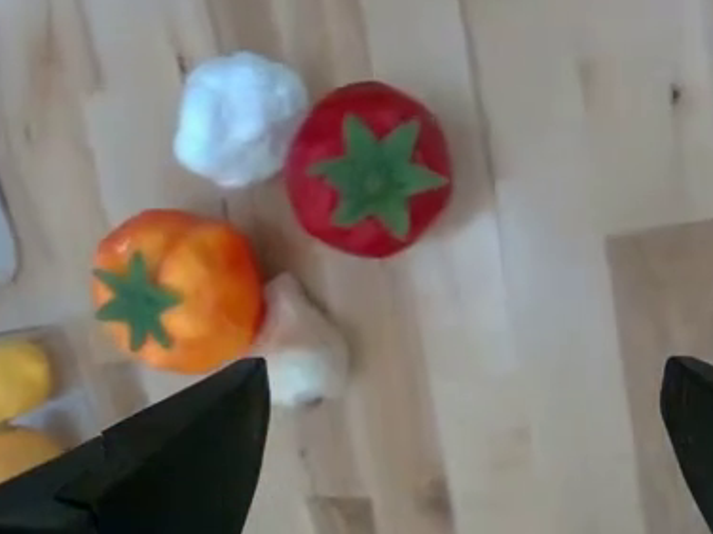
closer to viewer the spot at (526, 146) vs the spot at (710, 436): The spot at (710, 436)
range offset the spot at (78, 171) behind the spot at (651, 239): 4.9 inches
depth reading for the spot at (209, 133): 10.2 inches
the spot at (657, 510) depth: 9.9 inches
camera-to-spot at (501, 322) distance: 10.6 inches
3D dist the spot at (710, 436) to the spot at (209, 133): 8.7 inches
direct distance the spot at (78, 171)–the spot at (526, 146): 9.9 inches
